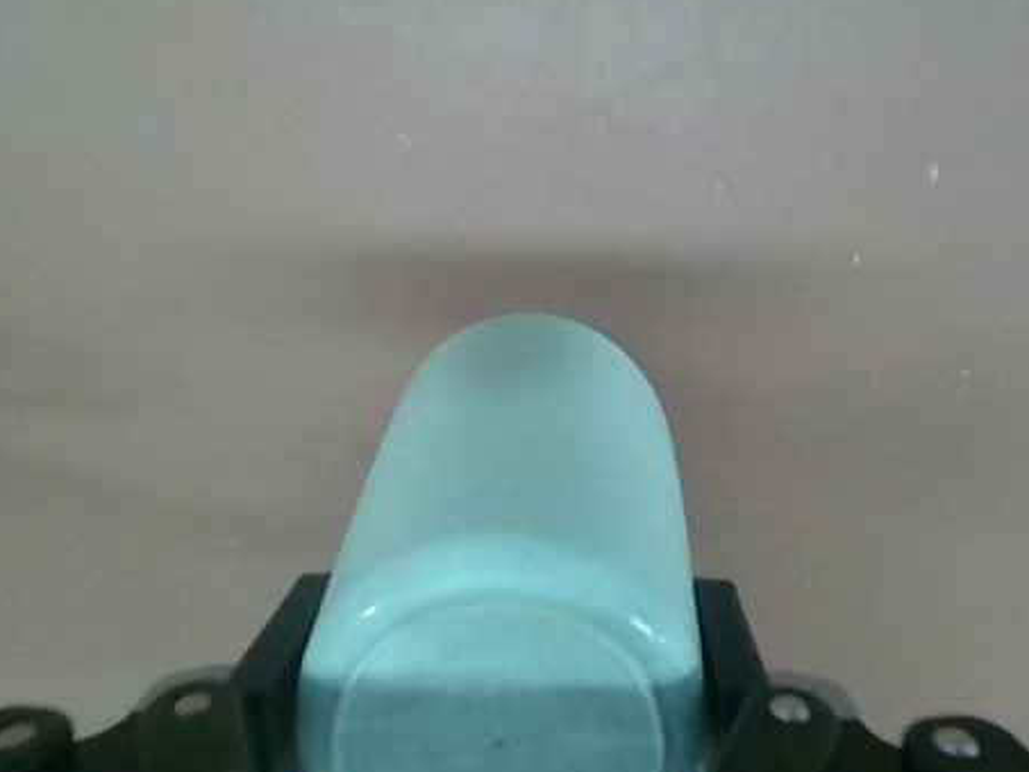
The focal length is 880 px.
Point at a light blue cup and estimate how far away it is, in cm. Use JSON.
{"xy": [500, 689], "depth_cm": 11.2}
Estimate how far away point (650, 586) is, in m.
0.117
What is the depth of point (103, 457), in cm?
34.6
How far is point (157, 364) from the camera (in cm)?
33.9
